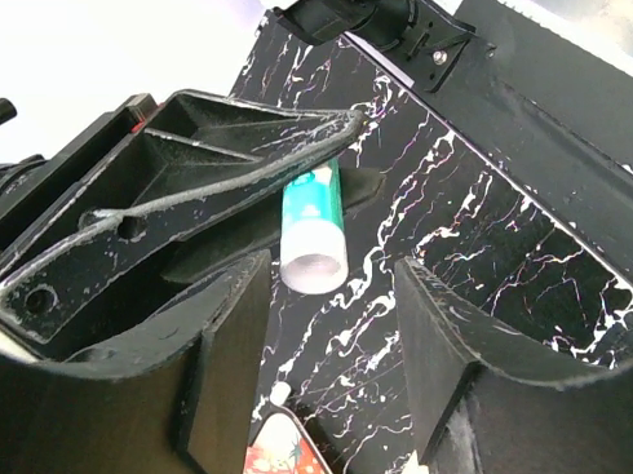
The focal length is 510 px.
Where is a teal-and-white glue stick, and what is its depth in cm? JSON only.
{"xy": [314, 246], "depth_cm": 14.1}
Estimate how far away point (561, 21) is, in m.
0.433
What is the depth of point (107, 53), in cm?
71.6
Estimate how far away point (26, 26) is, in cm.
64.1
